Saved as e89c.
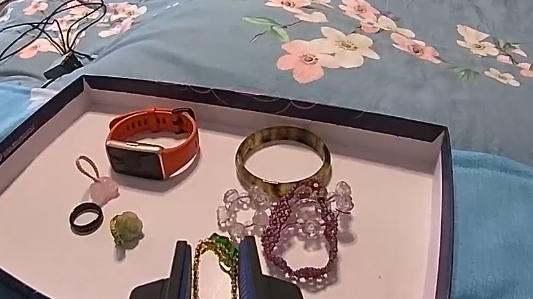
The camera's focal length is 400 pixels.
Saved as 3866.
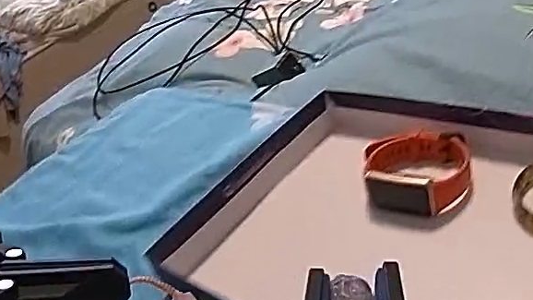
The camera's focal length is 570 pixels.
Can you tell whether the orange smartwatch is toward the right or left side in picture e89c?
Left.
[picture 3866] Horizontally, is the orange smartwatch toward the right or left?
Right.
